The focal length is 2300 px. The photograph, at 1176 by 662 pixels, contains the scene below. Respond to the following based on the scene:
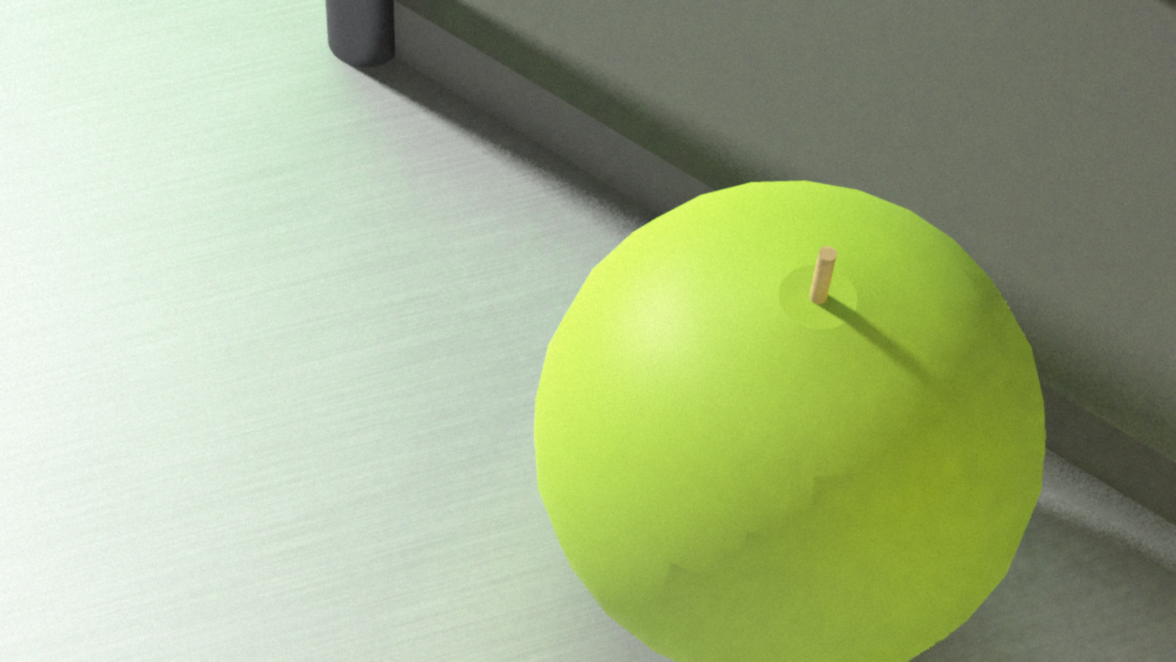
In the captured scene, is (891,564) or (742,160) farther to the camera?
(742,160)

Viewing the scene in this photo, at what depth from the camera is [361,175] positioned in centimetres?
42.3

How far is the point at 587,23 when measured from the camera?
42.6cm

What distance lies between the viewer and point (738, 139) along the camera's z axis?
1.352 feet

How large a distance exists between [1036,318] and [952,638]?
58 mm

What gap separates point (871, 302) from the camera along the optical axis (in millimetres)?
324

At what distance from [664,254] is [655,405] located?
0.082ft

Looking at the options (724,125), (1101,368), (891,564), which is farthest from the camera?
(724,125)

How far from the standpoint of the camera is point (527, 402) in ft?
1.30

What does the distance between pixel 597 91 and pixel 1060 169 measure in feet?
0.28

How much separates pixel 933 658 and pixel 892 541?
0.06m

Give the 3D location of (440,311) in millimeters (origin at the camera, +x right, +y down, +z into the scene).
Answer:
(-26, -3, 406)

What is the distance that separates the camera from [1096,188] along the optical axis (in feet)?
1.34

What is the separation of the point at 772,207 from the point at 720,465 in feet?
0.14

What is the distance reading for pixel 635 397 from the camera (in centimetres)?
32.4

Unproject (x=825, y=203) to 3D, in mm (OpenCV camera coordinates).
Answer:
(35, -19, 339)

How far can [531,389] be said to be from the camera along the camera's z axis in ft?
1.30

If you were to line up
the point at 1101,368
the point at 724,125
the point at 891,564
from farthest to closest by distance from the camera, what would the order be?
the point at 724,125 > the point at 1101,368 > the point at 891,564

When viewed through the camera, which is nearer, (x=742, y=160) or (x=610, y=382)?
(x=610, y=382)

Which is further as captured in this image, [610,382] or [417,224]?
[417,224]

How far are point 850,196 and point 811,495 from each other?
5.1 cm

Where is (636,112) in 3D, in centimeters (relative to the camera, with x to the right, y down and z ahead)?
(0.9, -3.9, 41.4)

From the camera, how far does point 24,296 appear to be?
404 mm
